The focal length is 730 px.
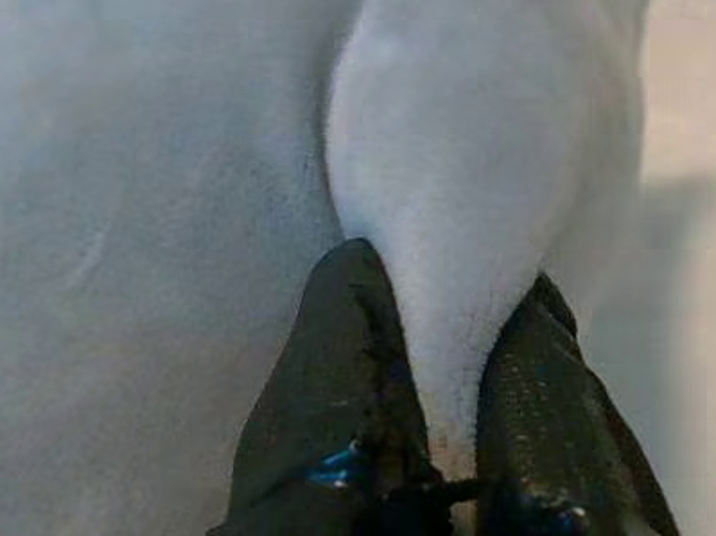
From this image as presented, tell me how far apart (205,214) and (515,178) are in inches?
1.76

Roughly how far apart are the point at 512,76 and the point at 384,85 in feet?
0.059

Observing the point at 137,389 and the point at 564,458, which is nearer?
the point at 564,458

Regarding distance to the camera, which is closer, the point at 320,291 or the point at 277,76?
the point at 320,291

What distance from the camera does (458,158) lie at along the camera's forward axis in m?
0.087

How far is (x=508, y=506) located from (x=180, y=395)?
45mm

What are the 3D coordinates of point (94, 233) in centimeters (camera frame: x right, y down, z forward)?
(-3.7, -0.5, 10.2)

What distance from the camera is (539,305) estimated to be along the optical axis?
0.076 metres

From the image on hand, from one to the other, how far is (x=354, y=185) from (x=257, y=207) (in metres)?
0.020

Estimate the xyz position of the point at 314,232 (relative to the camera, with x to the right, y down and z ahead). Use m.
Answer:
(-0.006, -0.005, 0.102)

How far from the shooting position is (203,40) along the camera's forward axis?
115mm

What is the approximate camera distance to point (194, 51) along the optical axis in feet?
0.373

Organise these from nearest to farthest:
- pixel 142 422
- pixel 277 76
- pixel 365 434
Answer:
pixel 365 434, pixel 142 422, pixel 277 76

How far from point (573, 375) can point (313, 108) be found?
2.31 inches

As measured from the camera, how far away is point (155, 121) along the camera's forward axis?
10.9 centimetres

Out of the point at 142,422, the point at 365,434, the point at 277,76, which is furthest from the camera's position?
the point at 277,76

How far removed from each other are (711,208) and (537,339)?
1.163 ft

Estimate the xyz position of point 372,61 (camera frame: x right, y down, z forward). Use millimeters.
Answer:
(2, -30, 106)

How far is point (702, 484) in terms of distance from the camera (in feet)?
0.905

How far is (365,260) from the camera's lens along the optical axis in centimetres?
7.9

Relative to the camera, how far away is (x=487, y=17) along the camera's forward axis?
0.111 metres

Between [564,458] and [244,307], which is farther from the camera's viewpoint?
[244,307]

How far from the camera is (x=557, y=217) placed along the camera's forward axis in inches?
3.31
